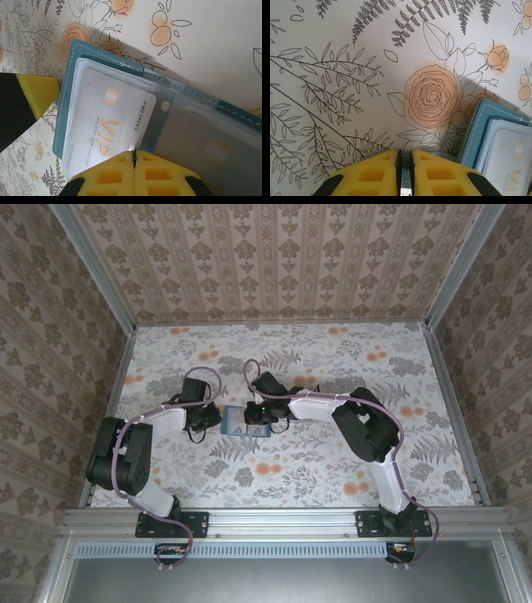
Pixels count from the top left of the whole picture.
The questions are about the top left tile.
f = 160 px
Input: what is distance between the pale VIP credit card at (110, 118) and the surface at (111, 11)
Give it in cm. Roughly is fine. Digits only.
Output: 7
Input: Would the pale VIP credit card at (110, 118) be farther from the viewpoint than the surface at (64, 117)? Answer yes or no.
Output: No.
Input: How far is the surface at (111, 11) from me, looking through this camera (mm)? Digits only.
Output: 111
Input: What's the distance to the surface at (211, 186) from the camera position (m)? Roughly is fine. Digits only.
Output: 0.08
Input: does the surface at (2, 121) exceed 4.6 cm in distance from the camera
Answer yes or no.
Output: Yes.
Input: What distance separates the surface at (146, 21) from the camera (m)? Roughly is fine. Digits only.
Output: 0.10
